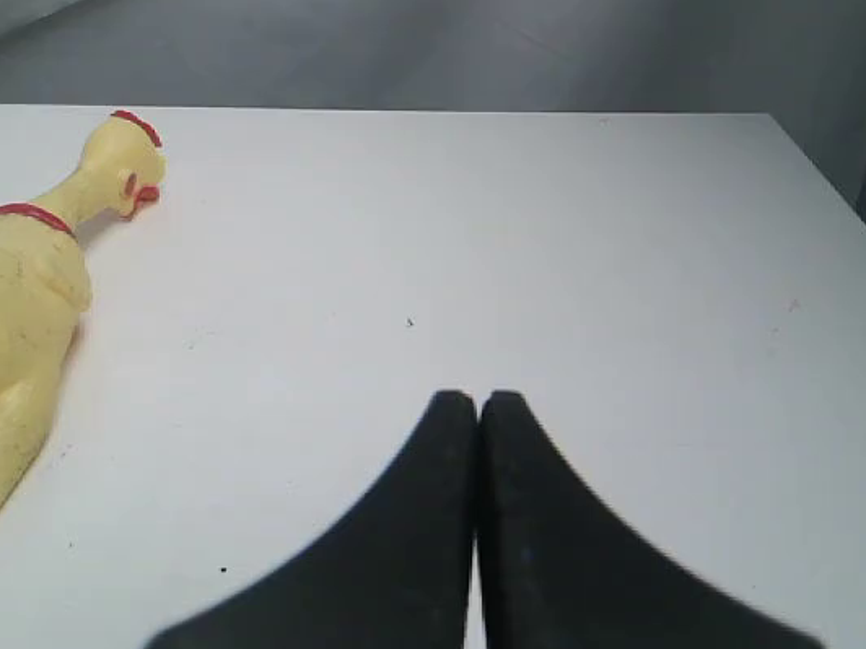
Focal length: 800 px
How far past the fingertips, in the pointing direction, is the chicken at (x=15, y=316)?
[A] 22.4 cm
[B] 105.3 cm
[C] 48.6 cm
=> A
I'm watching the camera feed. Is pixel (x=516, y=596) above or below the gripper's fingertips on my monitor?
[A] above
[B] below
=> B
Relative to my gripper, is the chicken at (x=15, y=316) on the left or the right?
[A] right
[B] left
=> B
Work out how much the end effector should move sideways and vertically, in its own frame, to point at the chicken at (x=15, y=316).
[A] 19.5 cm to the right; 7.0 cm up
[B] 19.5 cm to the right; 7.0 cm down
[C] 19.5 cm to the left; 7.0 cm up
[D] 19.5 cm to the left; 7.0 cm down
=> D
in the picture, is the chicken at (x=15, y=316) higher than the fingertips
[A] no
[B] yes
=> B
